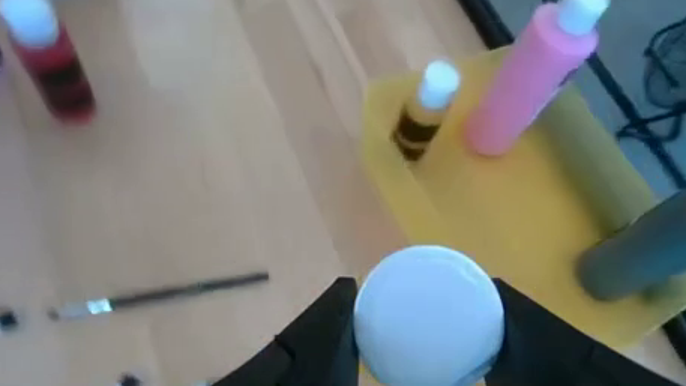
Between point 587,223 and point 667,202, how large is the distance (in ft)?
0.37

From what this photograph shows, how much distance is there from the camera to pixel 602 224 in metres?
0.42

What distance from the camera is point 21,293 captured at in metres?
0.32

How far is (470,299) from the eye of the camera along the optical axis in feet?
0.28

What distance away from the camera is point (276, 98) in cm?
43.3

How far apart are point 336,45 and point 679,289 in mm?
361

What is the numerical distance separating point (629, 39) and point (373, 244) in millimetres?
2078

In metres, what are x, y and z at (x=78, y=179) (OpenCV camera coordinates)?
(-0.191, -0.009, 0.367)

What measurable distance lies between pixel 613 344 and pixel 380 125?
253 millimetres

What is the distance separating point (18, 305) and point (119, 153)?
0.408 ft

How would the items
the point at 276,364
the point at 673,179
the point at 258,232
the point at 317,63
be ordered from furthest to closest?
the point at 673,179 > the point at 317,63 > the point at 258,232 > the point at 276,364

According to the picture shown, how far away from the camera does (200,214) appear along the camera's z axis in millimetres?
370

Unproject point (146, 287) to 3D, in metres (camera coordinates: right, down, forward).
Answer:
(-0.133, 0.065, 0.339)

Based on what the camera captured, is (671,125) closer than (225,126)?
No

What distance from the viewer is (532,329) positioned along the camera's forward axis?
76mm

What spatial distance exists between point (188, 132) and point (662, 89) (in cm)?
180.3

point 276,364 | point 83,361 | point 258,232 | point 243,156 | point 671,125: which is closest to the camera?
point 276,364

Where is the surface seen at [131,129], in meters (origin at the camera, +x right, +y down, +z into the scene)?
(-0.164, -0.049, 0.394)

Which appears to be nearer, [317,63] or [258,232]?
[258,232]

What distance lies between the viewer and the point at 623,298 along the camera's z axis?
0.38 metres

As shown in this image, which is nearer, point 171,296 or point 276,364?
point 276,364

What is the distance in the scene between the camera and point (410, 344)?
0.08 metres

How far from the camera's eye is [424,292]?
0.09 metres
